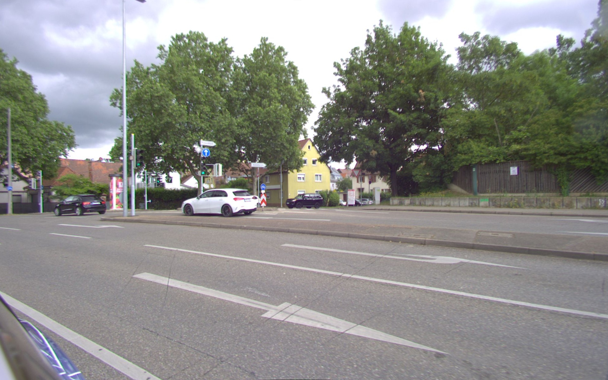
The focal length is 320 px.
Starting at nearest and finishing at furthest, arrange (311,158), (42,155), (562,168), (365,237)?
1. (365,237)
2. (562,168)
3. (42,155)
4. (311,158)

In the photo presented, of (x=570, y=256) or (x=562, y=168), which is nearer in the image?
(x=570, y=256)

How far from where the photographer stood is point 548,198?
1504cm

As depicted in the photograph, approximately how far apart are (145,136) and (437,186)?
27.4m

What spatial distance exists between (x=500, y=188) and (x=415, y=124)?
6.47m

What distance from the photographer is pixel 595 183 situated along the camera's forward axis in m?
15.1

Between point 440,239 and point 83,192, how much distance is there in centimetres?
4245

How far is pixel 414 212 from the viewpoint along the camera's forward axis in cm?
1729

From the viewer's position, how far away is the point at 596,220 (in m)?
11.4

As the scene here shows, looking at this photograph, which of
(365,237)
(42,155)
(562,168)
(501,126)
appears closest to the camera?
(365,237)

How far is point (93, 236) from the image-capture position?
431 inches

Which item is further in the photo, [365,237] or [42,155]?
[42,155]

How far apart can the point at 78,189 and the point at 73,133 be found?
9.74m

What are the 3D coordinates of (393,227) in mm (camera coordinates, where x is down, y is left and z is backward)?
(1261, -3191, -10741)

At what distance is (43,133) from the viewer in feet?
128

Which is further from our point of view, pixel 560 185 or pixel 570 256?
pixel 560 185

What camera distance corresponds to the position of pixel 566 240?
273 inches

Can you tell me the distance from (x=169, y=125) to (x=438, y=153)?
26.2m

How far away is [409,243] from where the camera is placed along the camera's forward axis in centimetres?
771

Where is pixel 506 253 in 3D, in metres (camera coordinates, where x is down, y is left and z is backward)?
(1.30, -4.30, -6.56)

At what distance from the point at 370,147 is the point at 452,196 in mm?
6336

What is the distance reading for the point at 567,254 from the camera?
19.8 ft

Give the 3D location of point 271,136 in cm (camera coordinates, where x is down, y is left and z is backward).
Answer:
(-578, 317, -3605)
